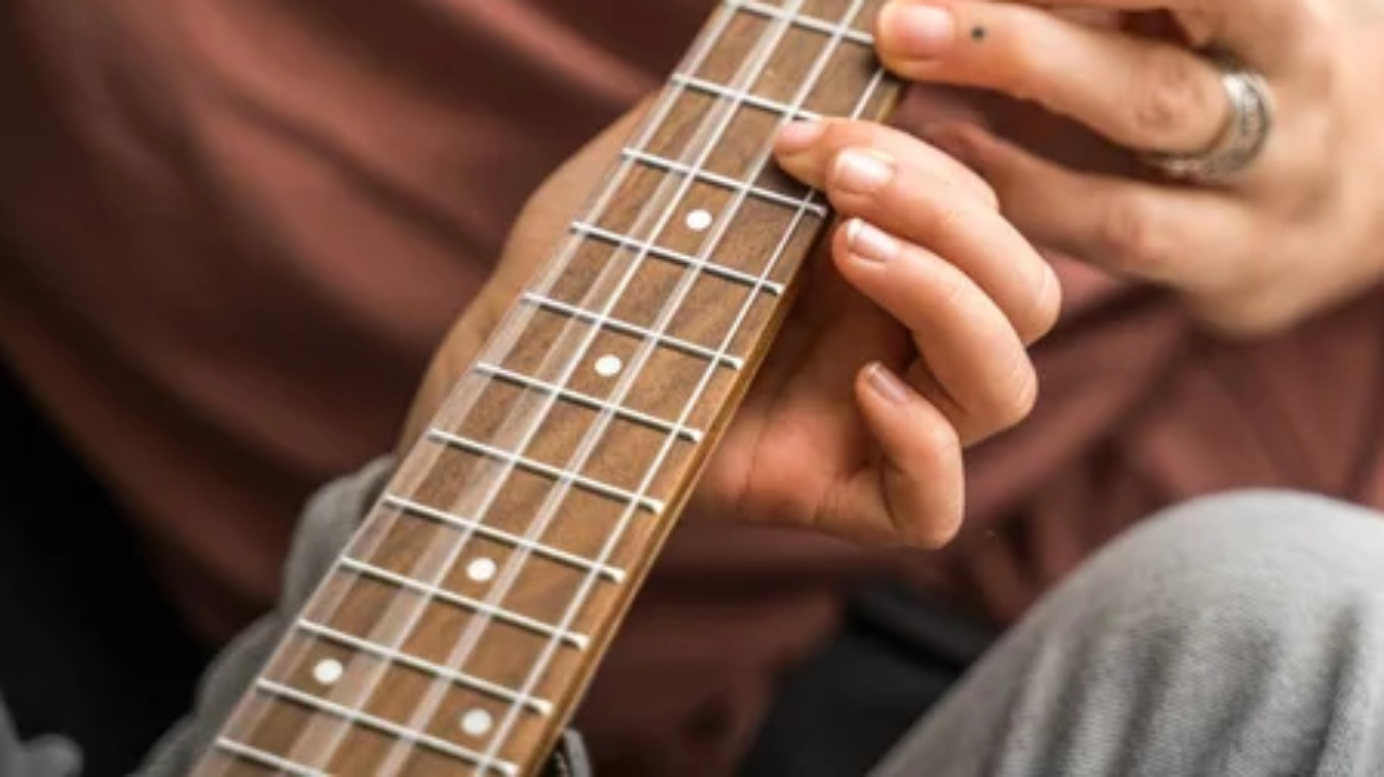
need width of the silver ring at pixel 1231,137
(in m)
I'd estimate 0.022 meters.
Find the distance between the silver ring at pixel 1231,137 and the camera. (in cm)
Its depth is about 52.9 centimeters.
